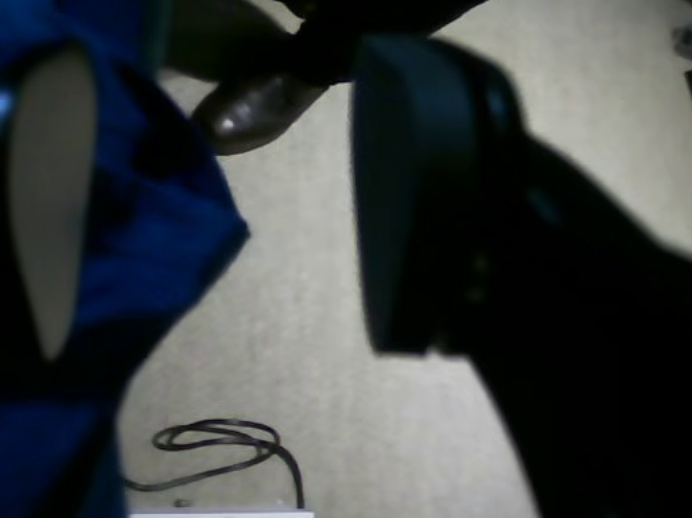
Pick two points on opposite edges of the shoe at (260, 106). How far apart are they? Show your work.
True span ≈ 9.0 cm
Edge pixels: (241, 80), (280, 135)
Span in pixels = √((280 − 241)² + (135 − 80)²) = 67 px
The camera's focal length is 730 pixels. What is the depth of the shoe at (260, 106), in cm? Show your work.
Distance from the camera = focal length × true span / span in pixels = 730 × 9.0 / 67 = 98.1 cm
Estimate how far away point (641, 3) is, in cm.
171.7
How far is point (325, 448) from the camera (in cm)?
95.1
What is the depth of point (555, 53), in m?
1.514
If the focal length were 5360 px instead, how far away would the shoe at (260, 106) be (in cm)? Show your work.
Distance from the camera = focal length × true span / span in pixels = 5360 × 9.0 / 67 = 720.0 cm
